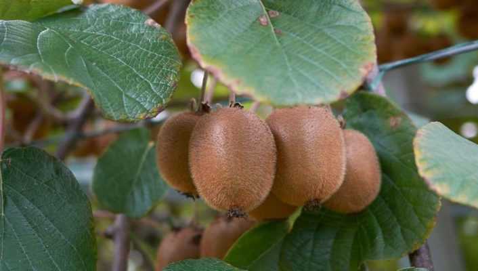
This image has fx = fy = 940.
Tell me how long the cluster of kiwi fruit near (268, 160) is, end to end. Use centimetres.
~13.7 cm
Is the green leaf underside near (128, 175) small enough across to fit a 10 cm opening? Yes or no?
Yes
